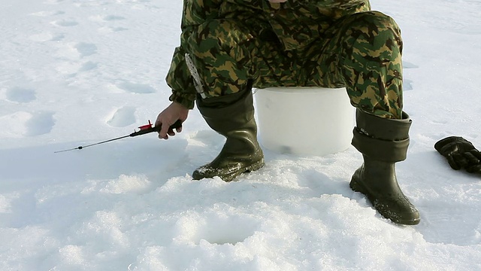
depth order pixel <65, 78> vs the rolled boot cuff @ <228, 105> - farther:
pixel <65, 78>
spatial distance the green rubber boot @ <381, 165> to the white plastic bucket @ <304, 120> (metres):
0.39
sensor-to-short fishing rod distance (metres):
2.65
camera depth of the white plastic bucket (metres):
2.64
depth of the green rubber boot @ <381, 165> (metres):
2.33
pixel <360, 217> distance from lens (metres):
2.22
